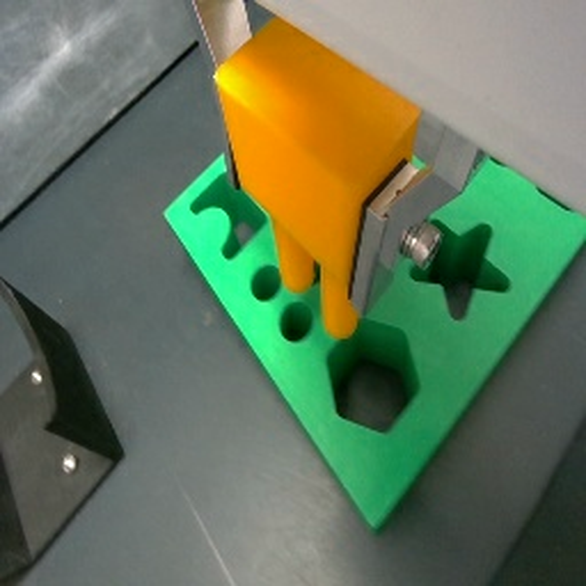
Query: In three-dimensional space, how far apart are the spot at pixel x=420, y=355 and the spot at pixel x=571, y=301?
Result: I'd say 13.0cm.
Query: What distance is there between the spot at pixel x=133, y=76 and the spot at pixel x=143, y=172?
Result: Just about 11.8cm.
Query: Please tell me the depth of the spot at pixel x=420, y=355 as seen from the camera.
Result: Roughly 20.2cm from the viewpoint.
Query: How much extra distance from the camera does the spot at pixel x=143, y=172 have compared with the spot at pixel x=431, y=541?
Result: 18.4cm.
